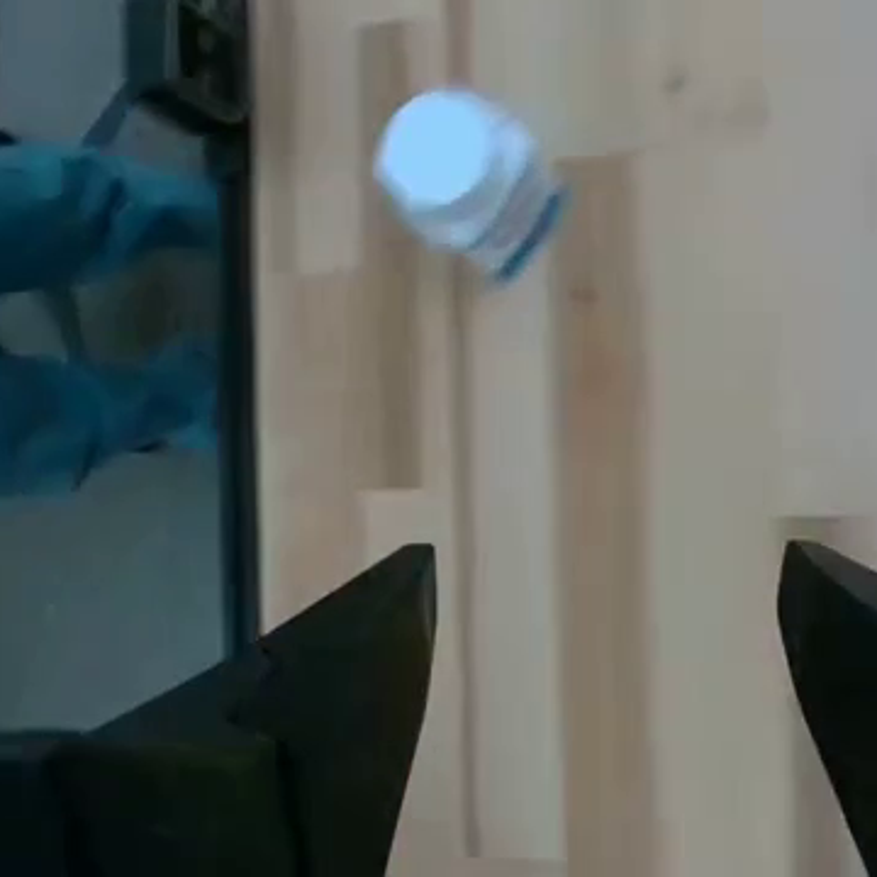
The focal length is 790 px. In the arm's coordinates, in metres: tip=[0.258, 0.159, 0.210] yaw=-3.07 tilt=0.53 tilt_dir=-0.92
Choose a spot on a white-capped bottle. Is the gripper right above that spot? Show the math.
White-capped bottle: at (461, 169)
Spot straight below the gripper: (734, 534)
Offset right in the picture ~ -0.077 m
Offset up in the picture ~ 0.120 m
Picture right, in the arm's axes = (cos(yaw), sin(yaw)) = (cos(-3.07), sin(-3.07)) = (-0.997, -0.072)
Picture up, in the arm's axes = (-sin(yaw), cos(yaw)) = (0.072, -0.997)
Move = offset right * picture right + offset up * picture up = -0.077 * (-0.997, -0.072) + 0.120 * (0.072, -0.997) = (0.085, -0.114) m
New position = tip + move = (0.258, 0.159) + (0.085, -0.114) = (0.343, 0.045) m
Distance to move = sqrt(0.085**2 + (-0.114)**2) = 0.142 m
Lined up (within 0.02 m)? 0.142 >= 0.02, so no
